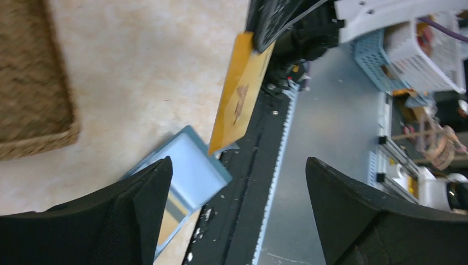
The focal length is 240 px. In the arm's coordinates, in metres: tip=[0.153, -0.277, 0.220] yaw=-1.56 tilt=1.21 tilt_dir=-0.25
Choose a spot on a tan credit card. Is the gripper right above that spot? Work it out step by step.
Tan credit card: at (249, 62)
Where the gripper would land: (146, 179)
Gap right in the image ≈ 0.000 m
Gap up in the image ≈ 0.064 m
Image right, in the arm's axes = (cos(yaw), sin(yaw)) = (cos(-1.56), sin(-1.56)) = (0.011, -1.000)
Image up, in the arm's axes = (-sin(yaw), cos(yaw)) = (1.000, 0.011)
Move = gap right × image right + gap up × image up = 0.000 × (0.011, -1.000) + 0.064 × (1.000, 0.011) = (0.064, 0.001) m
New position = tip + move = (0.153, -0.277) + (0.064, 0.001) = (0.217, -0.276) m
Length of the move = √(0.064² + 0.001²) = 0.064 m
Lined up (within 0.02 m)? 0.064 ≥ 0.02, so no
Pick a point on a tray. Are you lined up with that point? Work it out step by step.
Tray: at (40, 124)
Where the gripper would land: (146, 179)
Gap right in the image ≈ -0.119 m
Gap up in the image ≈ 0.052 m
Image right, in the arm's axes = (cos(yaw), sin(yaw)) = (cos(-1.56), sin(-1.56)) = (0.011, -1.000)
Image up, in the arm's axes = (-sin(yaw), cos(yaw)) = (1.000, 0.011)
Move = gap right × image right + gap up × image up = -0.119 × (0.011, -1.000) + 0.052 × (1.000, 0.011) = (0.051, 0.120) m
New position = tip + move = (0.153, -0.277) + (0.051, 0.120) = (0.204, -0.157) m
Length of the move = √(0.051² + 0.120²) = 0.130 m
Lined up (within 0.02 m)? 0.130 ≥ 0.02, so no
